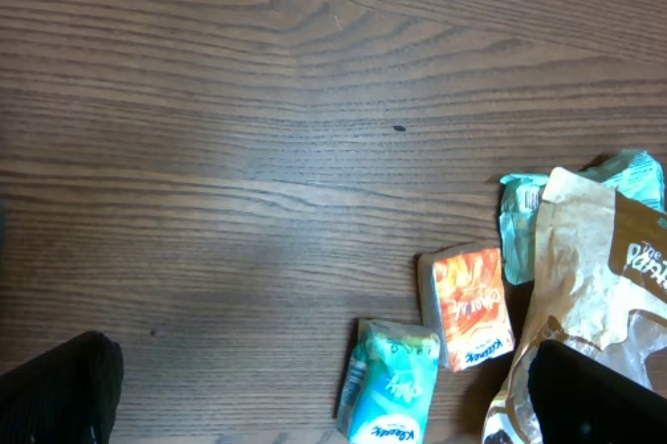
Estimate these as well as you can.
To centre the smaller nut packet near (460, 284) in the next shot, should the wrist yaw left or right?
Right
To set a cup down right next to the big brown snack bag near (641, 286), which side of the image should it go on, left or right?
Right
